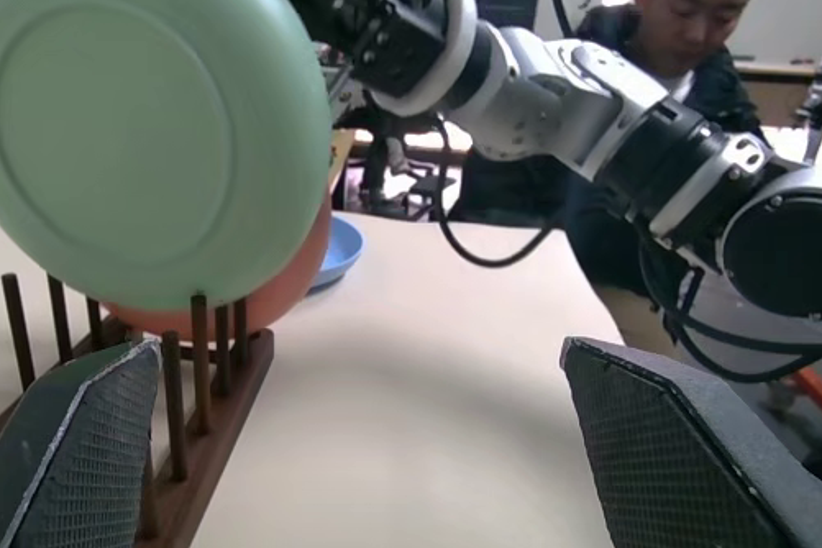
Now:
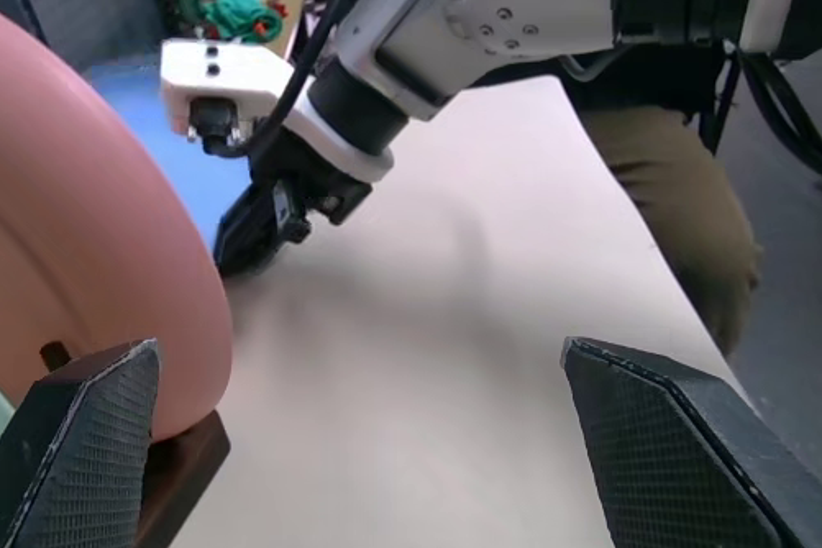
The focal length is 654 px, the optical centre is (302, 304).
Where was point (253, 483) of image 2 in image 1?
[334, 406]
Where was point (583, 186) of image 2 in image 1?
[574, 289]
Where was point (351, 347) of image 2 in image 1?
[404, 346]
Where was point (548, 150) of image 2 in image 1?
[551, 263]
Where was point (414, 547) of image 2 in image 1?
[447, 451]
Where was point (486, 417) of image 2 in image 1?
[498, 397]
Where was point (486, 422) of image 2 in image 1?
[498, 400]
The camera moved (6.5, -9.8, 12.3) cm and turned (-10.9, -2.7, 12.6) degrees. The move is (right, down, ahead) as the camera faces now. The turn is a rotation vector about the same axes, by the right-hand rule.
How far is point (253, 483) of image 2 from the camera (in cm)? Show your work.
Same point in image 1: (334, 406)
Lens distortion: small
Corrected for the turn = (334, 406) rotated by (10.9, 2.7, -12.6) degrees = (372, 269)
Disparity in y = 269 - 483 = -214 px
Pixels from centre = 269 - 304 = -35 px
Depth = (focal length * move down - pixels from centre * move ahead) / disparity = (654 * (-9.8) - (-35) * 12.3) / (-214) = (-6409.2 - (-430.5)) / (-214) = -5978.7 / (-214) = 27.9 cm
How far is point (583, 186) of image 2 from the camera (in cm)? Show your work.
Same point in image 1: (574, 289)
Lens distortion: small
Corrected for the turn = (574, 289) rotated by (10.9, 2.7, -12.6) degrees = (596, 95)
Disparity in y = 95 - 186 = -91 px
Pixels from centre = 95 - 304 = -209 px
Depth = (focal length * move down - pixels from centre * move ahead) / disparity = (654 * (-9.8) - (-209) * 12.3) / (-91) = (-6409.2 - (-2570.7)) / (-91) = -3838.5 / (-91) = 42.2 cm
